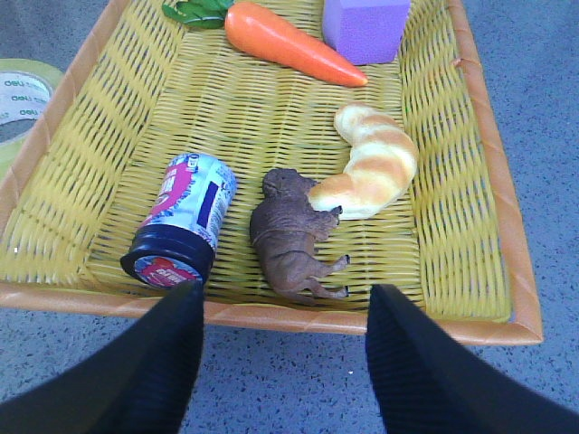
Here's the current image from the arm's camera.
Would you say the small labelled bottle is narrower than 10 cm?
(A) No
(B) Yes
B
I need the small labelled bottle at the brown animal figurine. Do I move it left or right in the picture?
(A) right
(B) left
A
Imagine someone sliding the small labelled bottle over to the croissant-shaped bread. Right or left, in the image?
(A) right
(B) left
A
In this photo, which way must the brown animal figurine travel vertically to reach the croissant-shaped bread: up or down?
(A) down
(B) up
B
